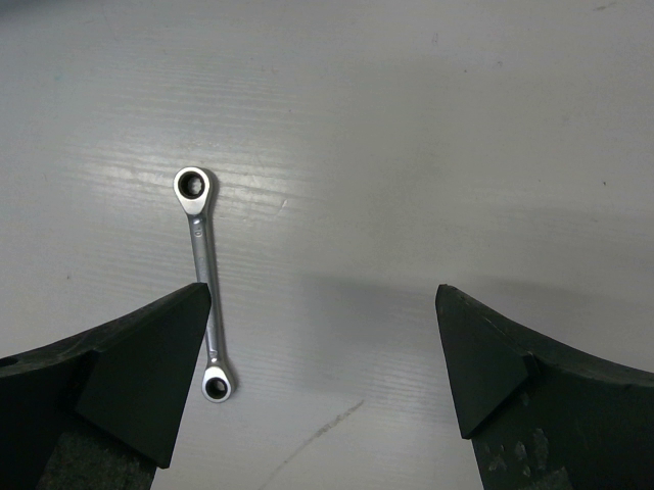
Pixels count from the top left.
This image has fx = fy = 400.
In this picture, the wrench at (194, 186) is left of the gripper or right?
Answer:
The wrench at (194, 186)? left.
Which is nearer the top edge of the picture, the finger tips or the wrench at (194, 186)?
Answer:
The wrench at (194, 186) is closer to the top edge than the finger tips.
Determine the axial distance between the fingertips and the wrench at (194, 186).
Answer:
3.6 in from the fingertips.
